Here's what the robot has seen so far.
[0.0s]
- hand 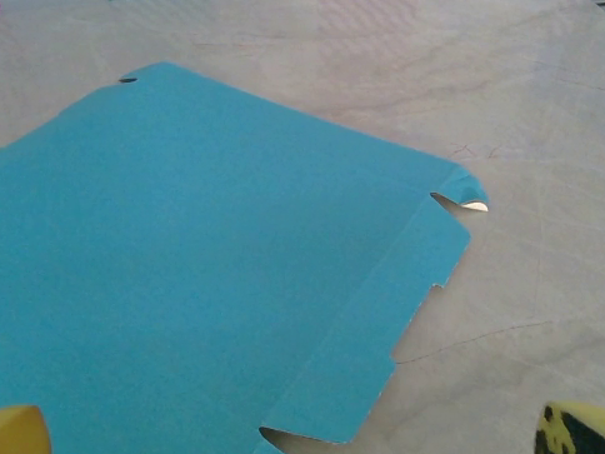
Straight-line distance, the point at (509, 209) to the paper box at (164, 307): 0.157 metres.
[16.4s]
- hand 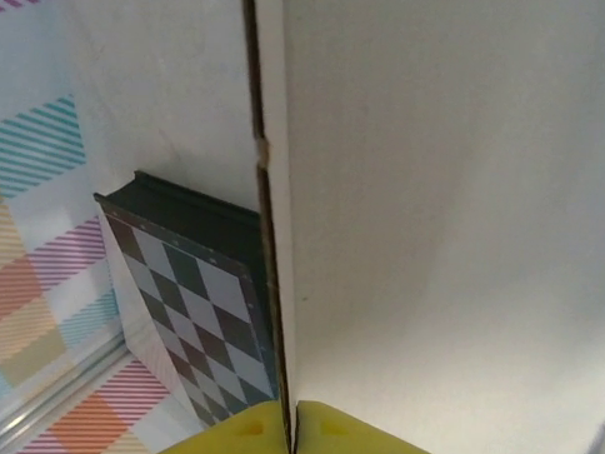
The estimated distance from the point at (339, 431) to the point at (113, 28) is 0.318 metres.
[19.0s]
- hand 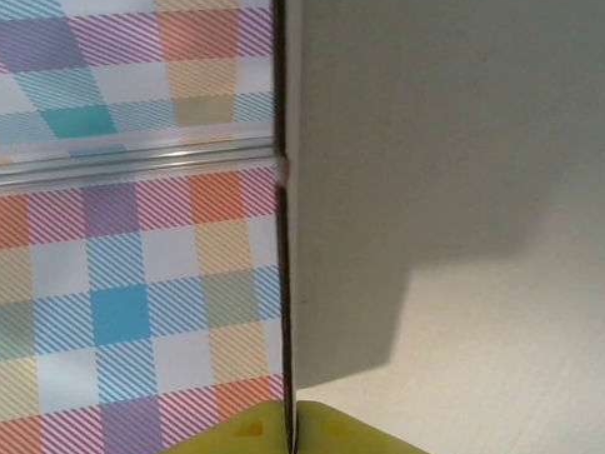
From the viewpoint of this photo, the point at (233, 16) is 0.531 metres away.
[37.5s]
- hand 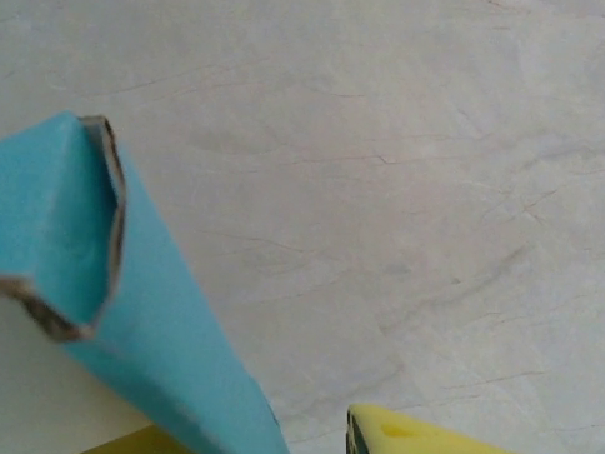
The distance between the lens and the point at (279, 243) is 0.264 metres.
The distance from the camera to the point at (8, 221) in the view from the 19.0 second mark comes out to 0.770 metres.
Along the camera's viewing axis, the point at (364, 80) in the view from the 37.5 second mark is 0.279 metres out.
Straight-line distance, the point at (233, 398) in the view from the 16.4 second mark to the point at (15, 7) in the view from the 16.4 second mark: 0.350 metres.
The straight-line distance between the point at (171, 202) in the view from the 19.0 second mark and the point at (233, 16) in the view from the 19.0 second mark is 0.374 metres.
